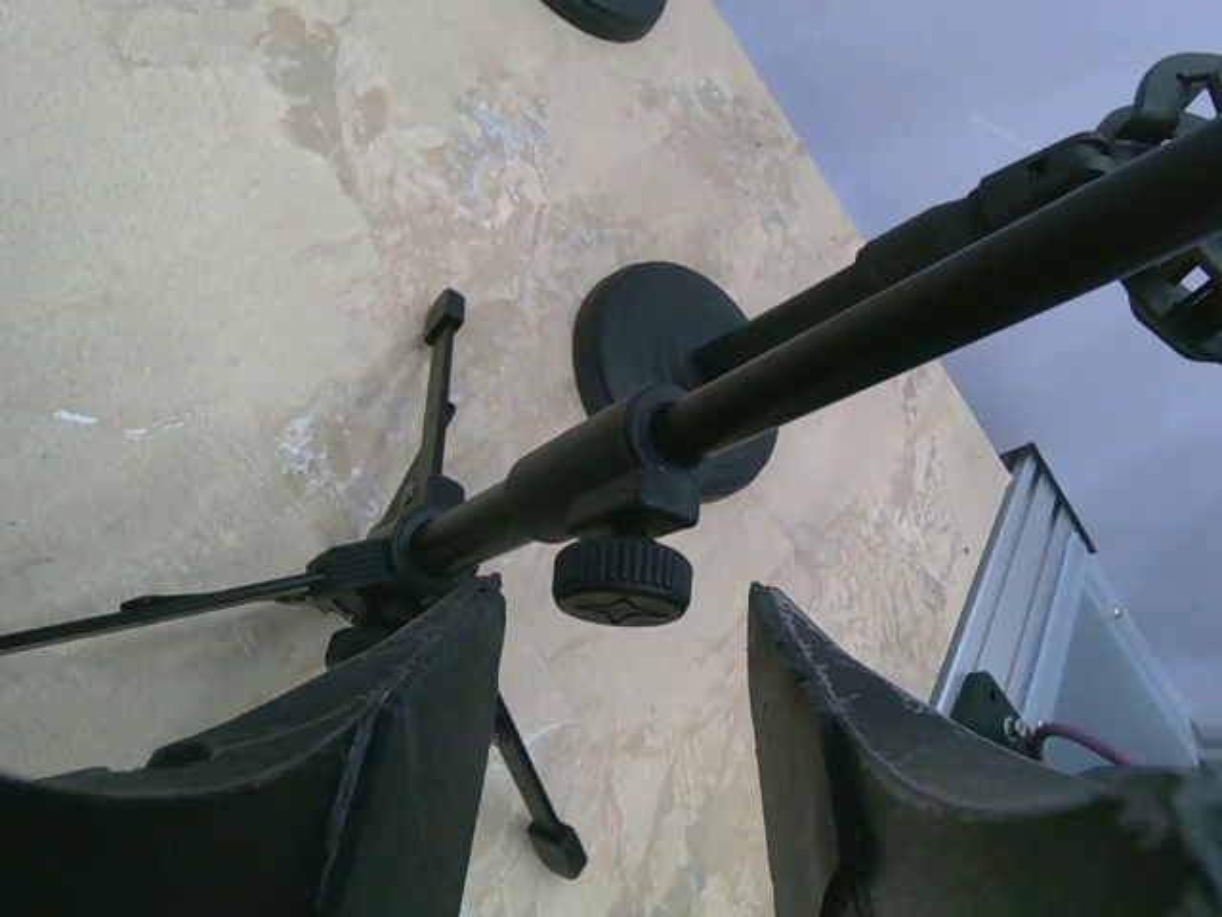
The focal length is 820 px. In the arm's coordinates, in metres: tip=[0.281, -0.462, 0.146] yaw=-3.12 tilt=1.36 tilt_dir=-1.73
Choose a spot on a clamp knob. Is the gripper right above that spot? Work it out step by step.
Clamp knob: pixel (619, 577)
Where the gripper would land: (360, 701)
Gap right in the image ≈ -0.017 m, ignoring height (the point only appears right of the landing spot because of the viewpoint)
Gap up in the image ≈ -0.005 m, ignoring height (the point only appears above the landing spot because of the viewpoint)
Image right, in the arm's axes = (cos(yaw), sin(yaw)) = (cos(-3.12), sin(-3.12)) = (-1.000, -0.022)
Image up, in the arm's axes = (-sin(yaw), cos(yaw)) = (0.022, -1.000)
Move = gap right × image right + gap up × image up = -0.017 × (-1.000, -0.022) + (-0.005) × (0.022, -1.000) = (0.017, 0.005) m
New position = tip + move = (0.281, -0.462) + (0.017, 0.005) = (0.298, -0.457) m
Length of the move = √(0.017² + 0.005²) = 0.018 m
Lined up (within 0.02 m)? 0.018 < 0.02, so yes
